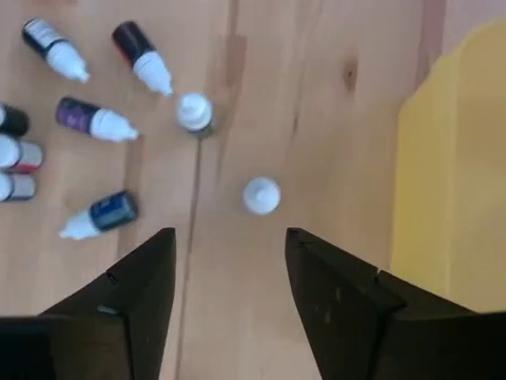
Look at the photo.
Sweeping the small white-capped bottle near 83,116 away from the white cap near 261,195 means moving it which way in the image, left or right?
left

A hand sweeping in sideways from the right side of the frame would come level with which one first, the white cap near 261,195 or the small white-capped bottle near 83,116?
the white cap

